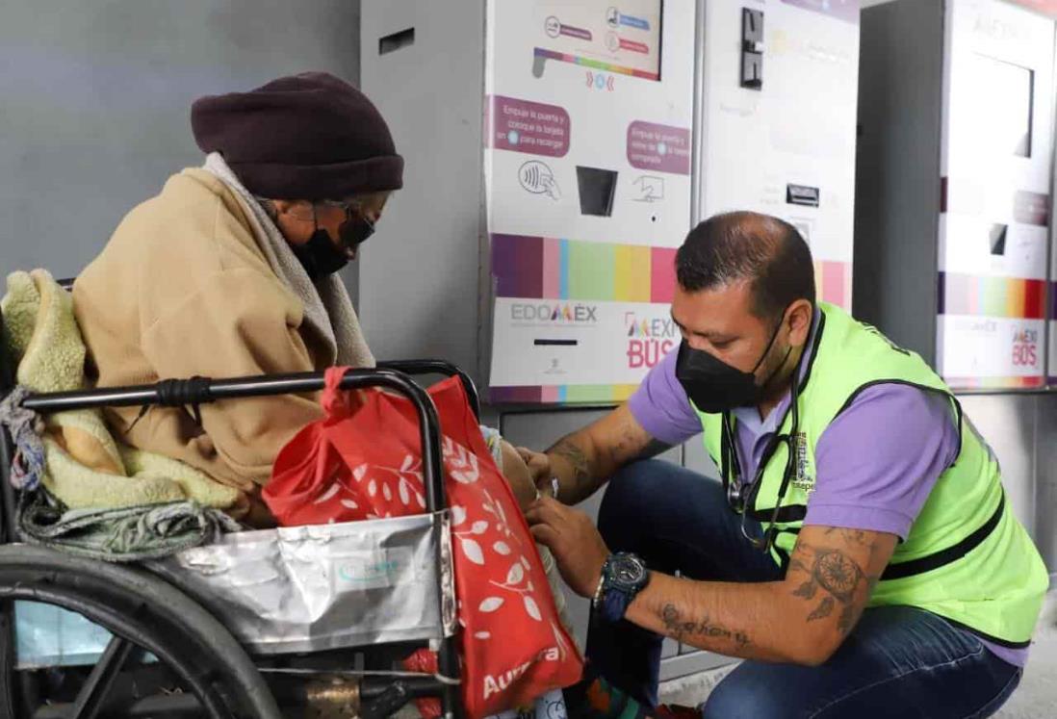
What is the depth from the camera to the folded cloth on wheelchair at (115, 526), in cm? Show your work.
Opposite edges: (16, 512), (240, 529)
Physical span across the line of sight ≈ 23.3 cm
Apparent span = √((240 − 16)² + (529 − 512)²) = 225 px
Focal length ≈ 990 px
Depth = focal length × physical span ÷ apparent span = 990 × 23.3 ÷ 225 = 102.5 cm
